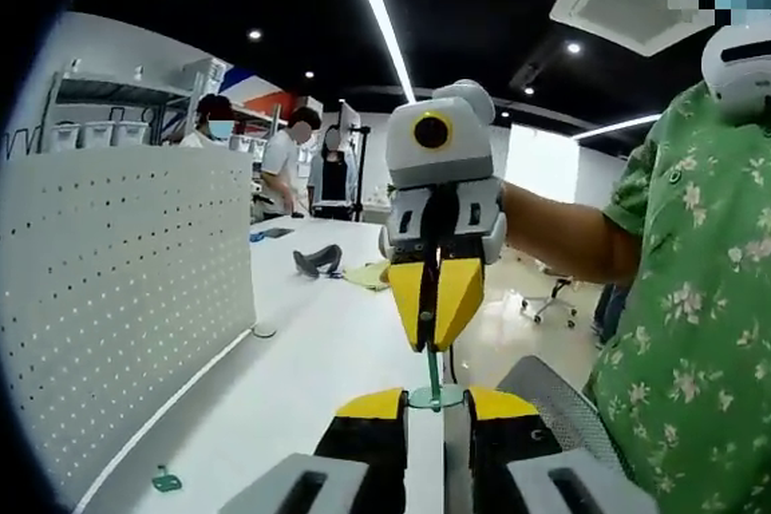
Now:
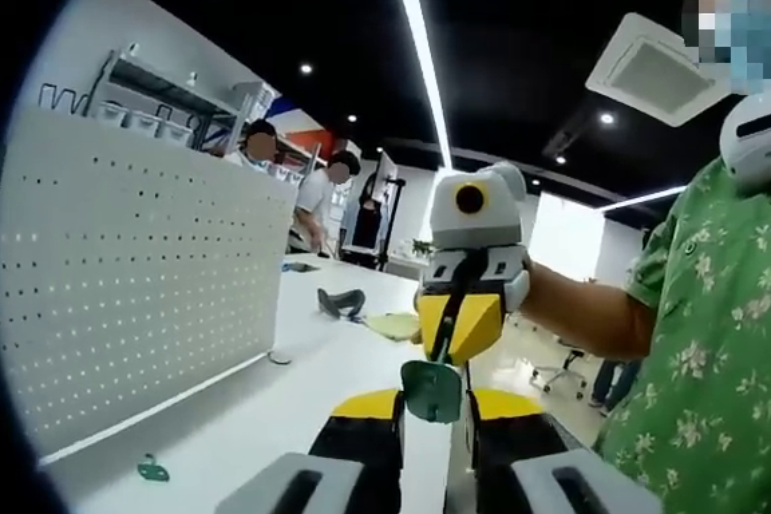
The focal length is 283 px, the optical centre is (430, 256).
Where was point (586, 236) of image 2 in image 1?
[562, 165]
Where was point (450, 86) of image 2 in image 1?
[406, 28]
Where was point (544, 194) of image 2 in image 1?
[514, 126]
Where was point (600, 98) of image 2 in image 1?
[566, 28]
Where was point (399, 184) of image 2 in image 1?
[364, 131]
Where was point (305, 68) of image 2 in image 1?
[254, 35]
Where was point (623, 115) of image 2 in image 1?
[591, 45]
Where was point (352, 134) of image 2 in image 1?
[311, 90]
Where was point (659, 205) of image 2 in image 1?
[635, 132]
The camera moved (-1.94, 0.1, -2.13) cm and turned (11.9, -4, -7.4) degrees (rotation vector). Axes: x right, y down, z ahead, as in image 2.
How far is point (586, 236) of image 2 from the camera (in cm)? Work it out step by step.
Match in image 1: (562, 165)
Lens distortion: too large to triangulate
Depth by eye ~ 517.5 cm
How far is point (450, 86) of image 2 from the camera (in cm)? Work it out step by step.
Match in image 1: (406, 28)
Lens distortion: too large to triangulate
Depth by eye ~ 308.9 cm
